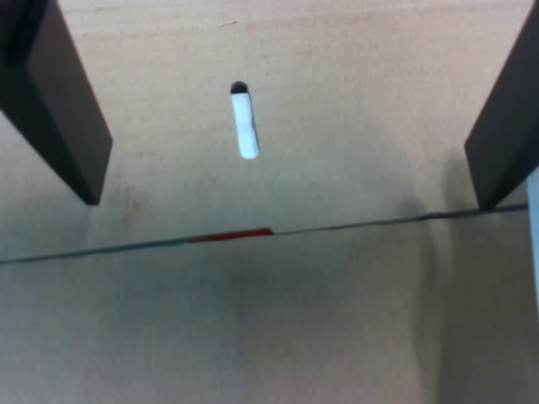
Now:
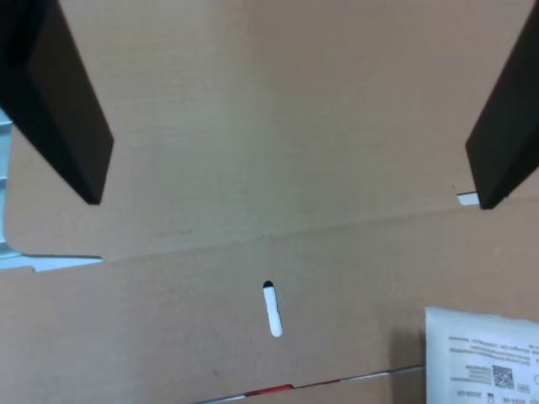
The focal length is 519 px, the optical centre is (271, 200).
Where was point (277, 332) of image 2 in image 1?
[250, 154]
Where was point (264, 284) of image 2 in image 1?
[233, 89]
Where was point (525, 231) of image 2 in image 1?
out of view
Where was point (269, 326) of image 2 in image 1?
[238, 147]
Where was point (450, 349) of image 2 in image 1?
out of view
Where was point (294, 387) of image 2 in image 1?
[274, 233]
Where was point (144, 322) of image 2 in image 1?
hidden
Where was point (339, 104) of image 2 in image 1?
out of view
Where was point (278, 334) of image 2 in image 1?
[251, 156]
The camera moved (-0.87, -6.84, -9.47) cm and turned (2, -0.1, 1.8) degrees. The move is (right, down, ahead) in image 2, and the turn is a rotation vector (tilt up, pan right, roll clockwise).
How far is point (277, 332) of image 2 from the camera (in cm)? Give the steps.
In image 1: (250, 154)
Lens distortion: small
Without the rotation = (250, 154) rotated by (-2, 0.1, -1.8) degrees = (250, 173)
Shift in y = 173 − 332 = -159 px
Pixels from centre = 173 − 200 = -27 px
Depth = (focal length × move down − pixels from centre × move ahead) / shift = (519 × (-6.84) − (-27) × (-9.47)) / (-159) = (-3549.96 − 255.69) / (-159) = -3805.65 / (-159) = 23.9 cm
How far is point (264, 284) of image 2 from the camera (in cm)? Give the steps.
In image 1: (233, 89)
Lens distortion: small
Without the rotation = (233, 89) rotated by (-2, 0.1, -1.8) degrees = (231, 109)
Shift in y = 109 − 284 = -175 px
Pixels from centre = 109 − 200 = -91 px
Depth = (focal length × move down − pixels from centre × move ahead) / shift = (519 × (-6.84) − (-91) × (-9.47)) / (-175) = (-3549.96 − 861.77) / (-175) = -4411.73 / (-175) = 25.2 cm
